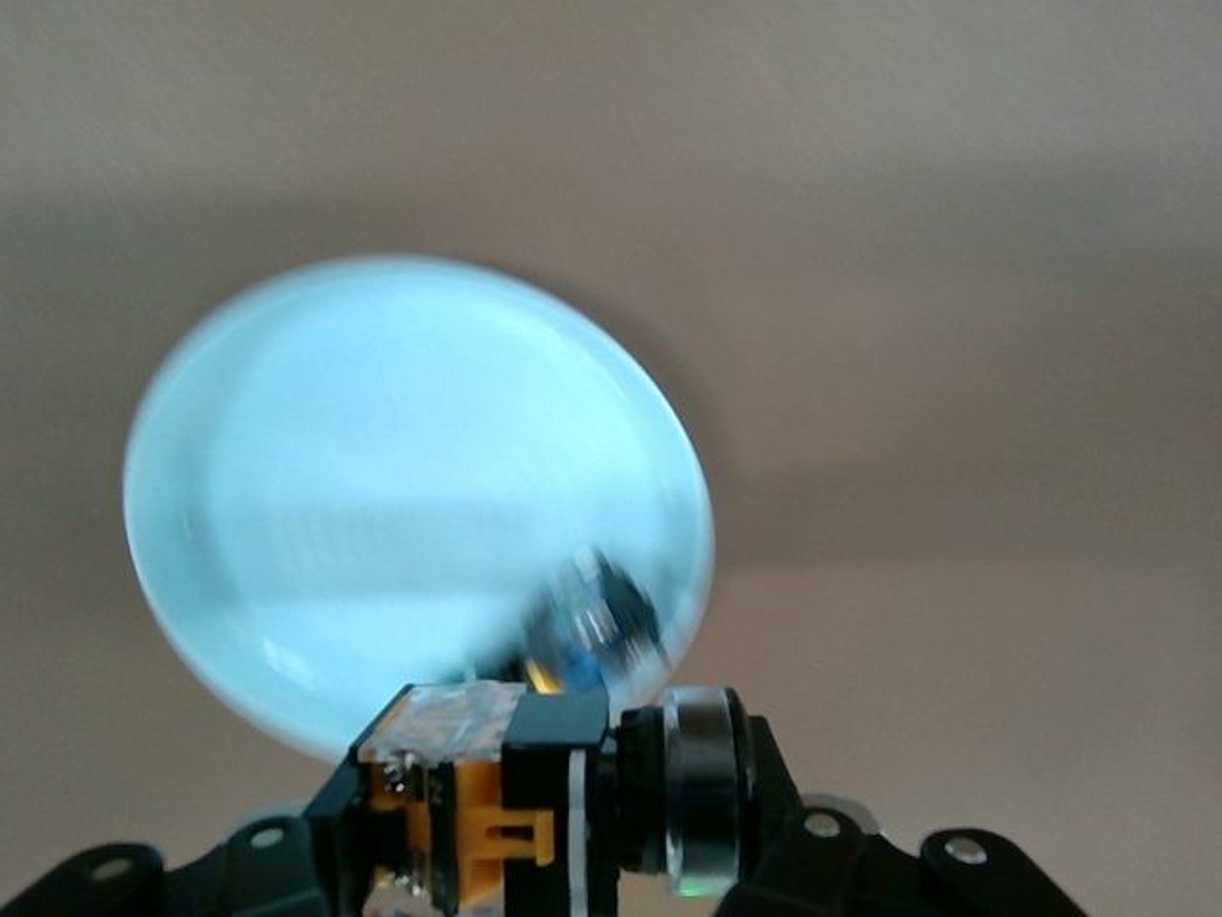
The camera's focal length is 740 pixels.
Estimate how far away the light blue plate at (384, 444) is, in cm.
23.8
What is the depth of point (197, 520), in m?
0.24
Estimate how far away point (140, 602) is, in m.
0.26
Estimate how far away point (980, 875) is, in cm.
9.6
